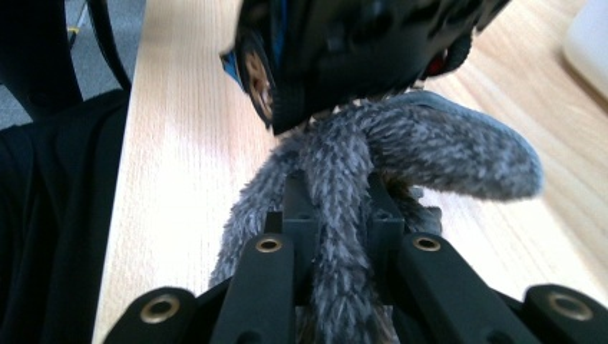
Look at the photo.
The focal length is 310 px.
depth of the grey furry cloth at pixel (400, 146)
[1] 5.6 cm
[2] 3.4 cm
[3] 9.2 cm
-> [3]
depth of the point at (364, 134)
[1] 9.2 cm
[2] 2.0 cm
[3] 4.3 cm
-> [1]
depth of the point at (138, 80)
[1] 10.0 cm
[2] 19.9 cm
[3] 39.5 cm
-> [2]
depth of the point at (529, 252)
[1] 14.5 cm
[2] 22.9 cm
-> [1]
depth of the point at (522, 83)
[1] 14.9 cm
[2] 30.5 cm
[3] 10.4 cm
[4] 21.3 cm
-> [4]
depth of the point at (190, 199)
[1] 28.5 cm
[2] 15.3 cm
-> [2]
